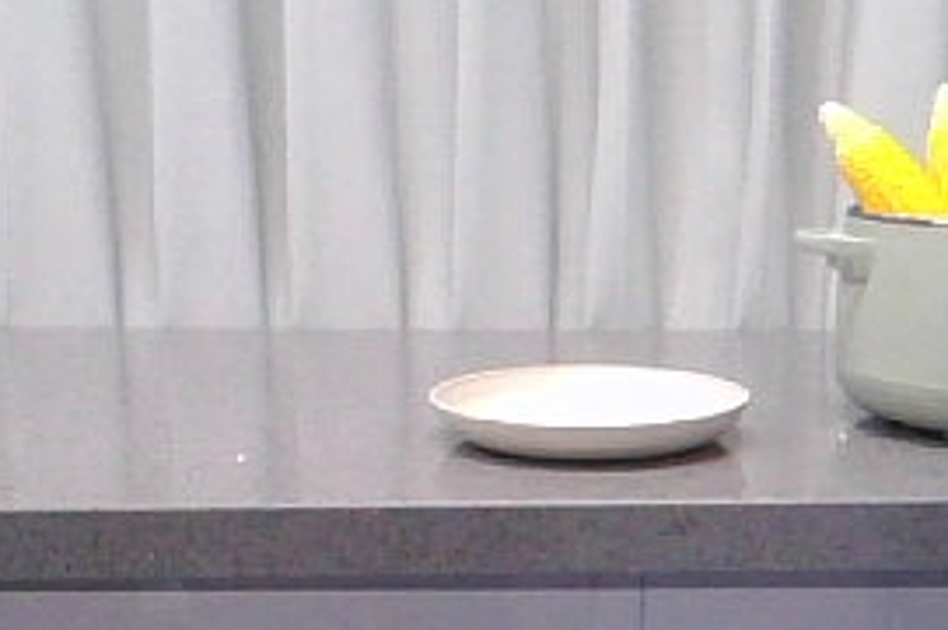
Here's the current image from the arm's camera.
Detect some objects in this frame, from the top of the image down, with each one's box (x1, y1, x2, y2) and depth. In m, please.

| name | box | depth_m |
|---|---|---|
| yellow corn cob | [819, 102, 945, 214] | 1.086 |
| white plate | [430, 364, 749, 458] | 1.099 |

